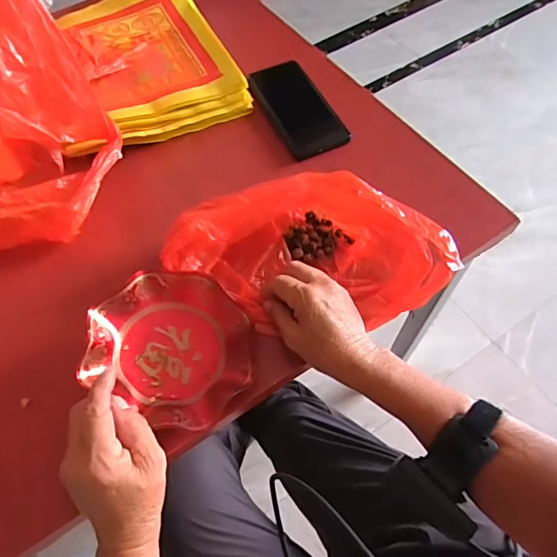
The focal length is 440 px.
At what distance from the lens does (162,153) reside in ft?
1.734

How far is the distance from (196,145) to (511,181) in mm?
1012

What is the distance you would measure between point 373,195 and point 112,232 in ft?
0.920

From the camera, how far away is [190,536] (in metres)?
0.439

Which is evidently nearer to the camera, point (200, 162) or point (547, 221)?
point (200, 162)

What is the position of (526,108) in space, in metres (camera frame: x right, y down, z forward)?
(0.728, -0.497, 1.292)

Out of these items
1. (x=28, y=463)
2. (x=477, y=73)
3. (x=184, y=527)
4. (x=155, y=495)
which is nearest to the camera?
(x=155, y=495)

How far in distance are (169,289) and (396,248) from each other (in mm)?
223

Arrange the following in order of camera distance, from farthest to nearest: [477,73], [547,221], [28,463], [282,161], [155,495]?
[477,73] → [547,221] → [282,161] → [28,463] → [155,495]

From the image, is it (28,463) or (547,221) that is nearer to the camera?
(28,463)

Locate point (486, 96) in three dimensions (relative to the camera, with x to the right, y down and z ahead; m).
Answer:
(0.635, -0.554, 1.344)

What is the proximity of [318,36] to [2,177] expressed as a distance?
135.2cm

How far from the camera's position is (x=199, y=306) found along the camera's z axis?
41.2 cm

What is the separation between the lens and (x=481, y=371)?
36.72 inches

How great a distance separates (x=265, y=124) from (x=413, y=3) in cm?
140.2

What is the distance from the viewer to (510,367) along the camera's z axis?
3.106 ft

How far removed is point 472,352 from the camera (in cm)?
100.2

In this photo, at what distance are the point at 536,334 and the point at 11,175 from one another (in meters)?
1.030

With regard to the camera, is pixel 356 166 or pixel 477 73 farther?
pixel 477 73

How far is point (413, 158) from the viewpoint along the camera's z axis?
526 millimetres

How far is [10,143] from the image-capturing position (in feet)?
1.576

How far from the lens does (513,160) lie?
4.017ft

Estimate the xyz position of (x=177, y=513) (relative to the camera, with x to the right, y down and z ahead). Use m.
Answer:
(-0.106, 0.246, 0.457)
